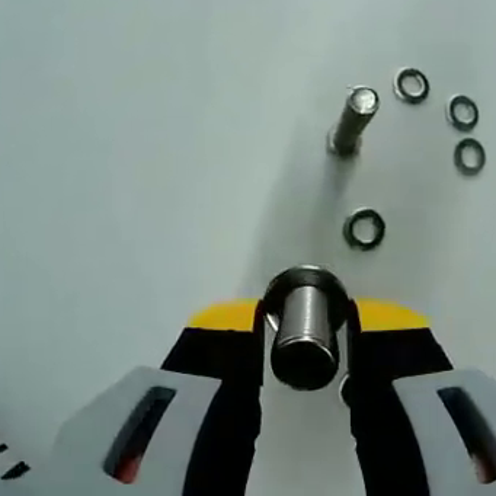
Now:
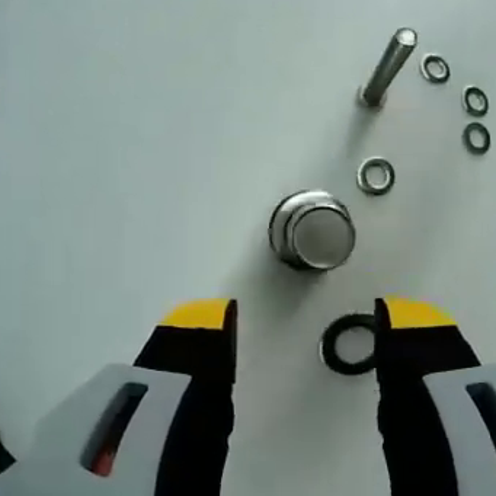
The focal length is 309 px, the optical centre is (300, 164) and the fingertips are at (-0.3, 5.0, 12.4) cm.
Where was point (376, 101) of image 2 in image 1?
[349, 149]
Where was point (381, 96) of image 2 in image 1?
[355, 143]
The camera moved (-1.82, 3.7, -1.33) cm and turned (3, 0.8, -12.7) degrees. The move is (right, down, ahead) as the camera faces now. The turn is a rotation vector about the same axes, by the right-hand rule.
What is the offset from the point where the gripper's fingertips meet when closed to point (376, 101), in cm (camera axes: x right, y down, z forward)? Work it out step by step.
In image 1: (349, 149)
Lens distortion: small
Without the rotation = (349, 149) rotated by (-3, -0.8, 12.7) degrees = (345, 176)
Shift in y = 176 - 101 = 75 px
Pixels from centre = 176 - 164 = 12 px
Depth = (focal length · move down - pixels from centre · move ahead) / shift = (309 · 3.7 - 12 · (-1.33)) / 75 = (1143.3 - (-15.96)) / 75 = 1159.26 / 75 = 15.5 cm
Right of the camera ≈ 3.9 cm
Down from the camera ≈ -3.3 cm
From the fingertips = (right, down, depth) - fingertips = (3.9, -3.3, 15.5) - (-0.3, 5.0, 12.4) = (4.2, -8.3, 3.1) cm
Between the fingers? no
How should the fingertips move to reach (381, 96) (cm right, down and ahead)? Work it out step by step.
In image 1: (355, 143)
Lens distortion: small
Without the rotation = (355, 143) rotated by (-3, -0.8, 12.7) degrees = (352, 171)
Shift in y = 171 - 96 = 75 px
Pixels from centre = 171 - 164 = 7 px
Depth = (focal length · move down - pixels from centre · move ahead) / shift = (309 · 3.7 - 7 · (-1.33)) / 75 = (1143.3 - (-9.31)) / 75 = 1152.61 / 75 = 15.4 cm
Right of the camera ≈ 4.2 cm
Down from the camera ≈ -3.5 cm
From the fingertips = (right, down, depth) - fingertips = (4.2, -3.5, 15.4) - (-0.3, 5.0, 12.4) = (4.5, -8.5, 3.0) cm
Between the fingers? no
